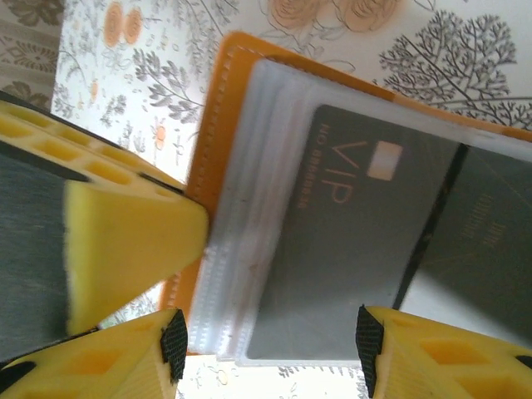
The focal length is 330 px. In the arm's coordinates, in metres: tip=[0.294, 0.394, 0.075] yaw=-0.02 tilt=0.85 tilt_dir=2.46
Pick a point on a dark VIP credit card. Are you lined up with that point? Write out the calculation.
Dark VIP credit card: pixel (371, 174)
Where the gripper would land if lowered straight down: (305, 310)
Gap right in the image ≈ 0.023 m
Gap up in the image ≈ 0.042 m
Image right, in the arm's axes = (cos(yaw), sin(yaw)) = (cos(-0.02), sin(-0.02)) = (1.000, -0.020)
Image up, in the arm's axes = (-sin(yaw), cos(yaw)) = (0.020, 1.000)
Move = gap right × image right + gap up × image up = 0.023 × (1.000, -0.020) + 0.042 × (0.020, 1.000) = (0.024, 0.042) m
Goal = tip + move = (0.294, 0.394) + (0.024, 0.042) = (0.318, 0.436) m
Distance to move = √(0.024² + 0.042²) = 0.048 m
Lined up (within 0.02 m)? 0.048 ≥ 0.02, so no
